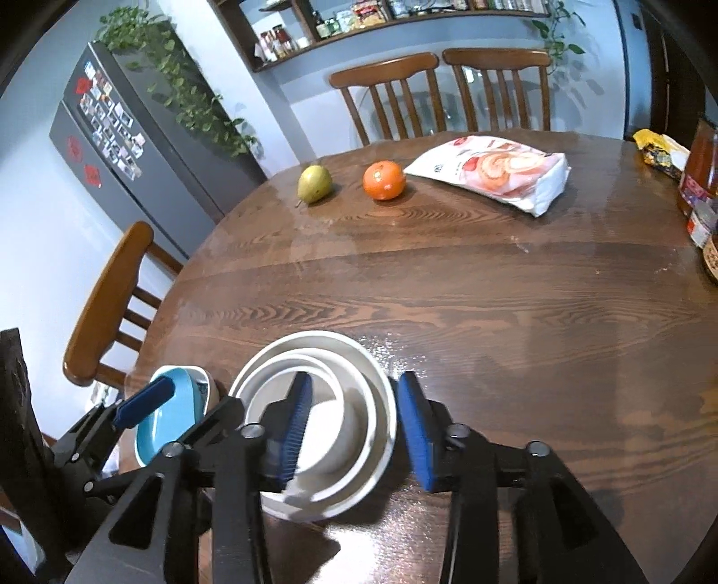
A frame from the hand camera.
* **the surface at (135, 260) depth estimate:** 50.6 centimetres
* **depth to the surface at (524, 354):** 19.9 centimetres
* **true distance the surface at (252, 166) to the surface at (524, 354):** 151.0 centimetres
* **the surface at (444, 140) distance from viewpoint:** 44.0 centimetres
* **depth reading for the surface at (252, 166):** 127.5 centimetres
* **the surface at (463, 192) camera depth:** 33.5 centimetres
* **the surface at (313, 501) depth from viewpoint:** 14.1 centimetres
